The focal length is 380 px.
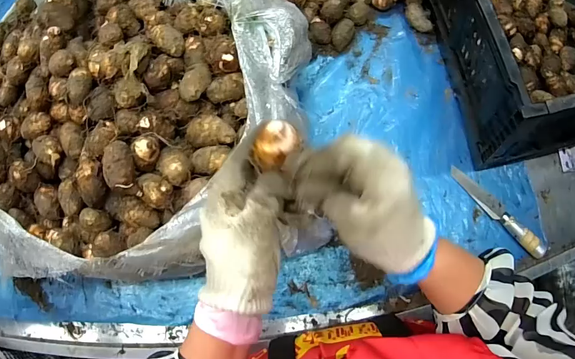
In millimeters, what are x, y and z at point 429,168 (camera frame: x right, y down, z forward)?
(214, -12, 551)

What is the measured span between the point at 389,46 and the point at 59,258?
0.59 metres

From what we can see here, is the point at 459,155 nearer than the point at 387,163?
No

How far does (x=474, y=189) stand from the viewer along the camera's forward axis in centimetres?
54.4

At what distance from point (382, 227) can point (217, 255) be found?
0.13 m

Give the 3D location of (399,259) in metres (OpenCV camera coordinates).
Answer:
(0.088, 0.066, 0.292)

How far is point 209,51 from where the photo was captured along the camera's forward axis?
438 mm

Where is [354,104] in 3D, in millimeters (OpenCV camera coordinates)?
(106, -117, 590)

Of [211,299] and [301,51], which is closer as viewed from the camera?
[211,299]

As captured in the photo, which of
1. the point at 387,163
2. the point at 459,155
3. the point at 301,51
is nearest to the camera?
the point at 387,163

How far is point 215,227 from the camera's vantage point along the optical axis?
0.30m

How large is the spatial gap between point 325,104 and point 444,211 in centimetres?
24.9

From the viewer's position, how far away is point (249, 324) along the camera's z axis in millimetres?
315

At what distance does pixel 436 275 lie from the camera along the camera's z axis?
0.986 feet

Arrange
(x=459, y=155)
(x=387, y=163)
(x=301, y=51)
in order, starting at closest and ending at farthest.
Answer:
(x=387, y=163) < (x=301, y=51) < (x=459, y=155)

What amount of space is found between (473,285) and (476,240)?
254mm

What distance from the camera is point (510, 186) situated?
54.4 cm

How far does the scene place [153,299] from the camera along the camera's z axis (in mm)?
525

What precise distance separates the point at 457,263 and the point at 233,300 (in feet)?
0.62

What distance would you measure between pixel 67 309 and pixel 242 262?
0.42 meters

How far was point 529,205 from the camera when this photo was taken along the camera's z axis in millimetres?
535

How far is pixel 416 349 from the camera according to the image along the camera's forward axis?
0.27 meters

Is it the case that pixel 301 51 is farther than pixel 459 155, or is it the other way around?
pixel 459 155
